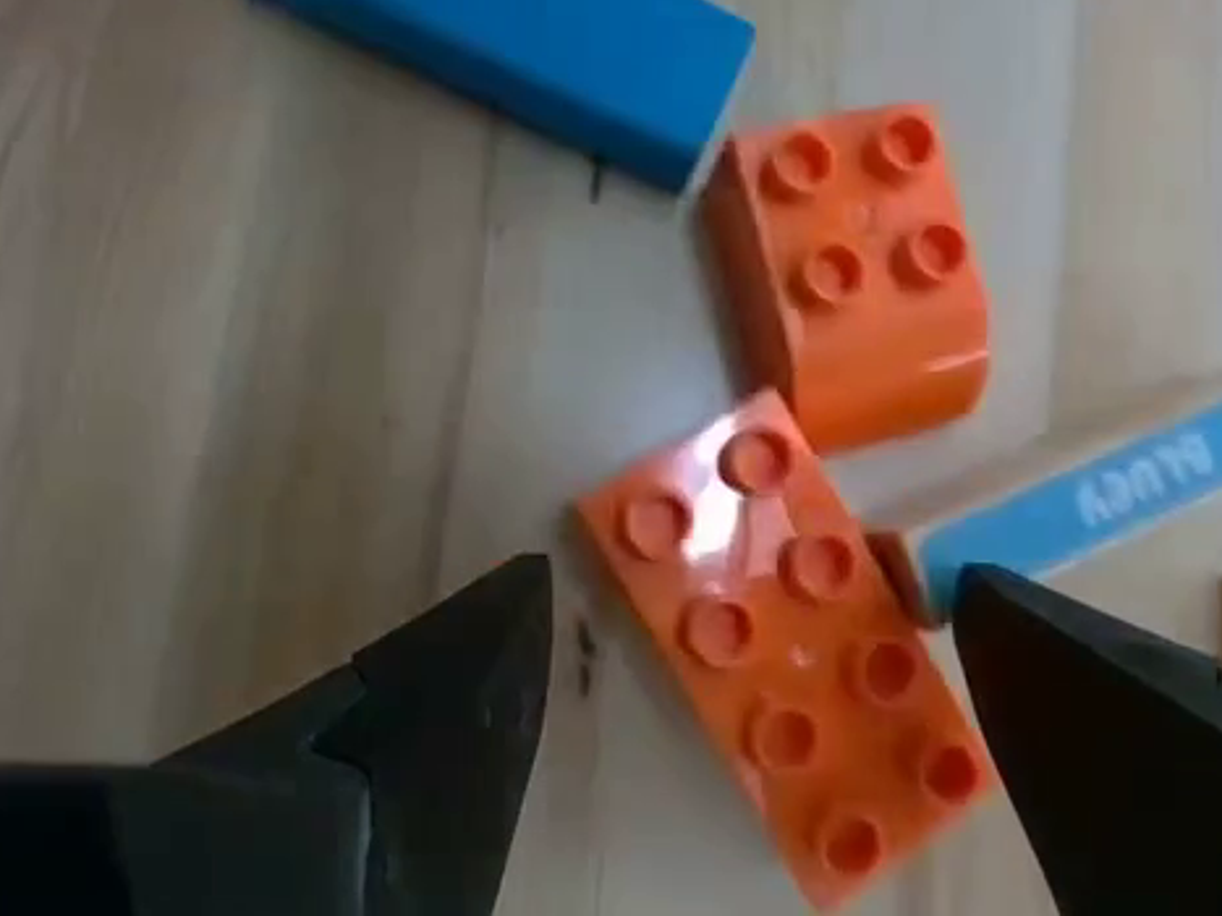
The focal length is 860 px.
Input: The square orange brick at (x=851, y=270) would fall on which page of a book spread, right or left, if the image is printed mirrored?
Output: left
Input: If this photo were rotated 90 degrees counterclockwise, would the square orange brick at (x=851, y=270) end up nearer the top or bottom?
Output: top
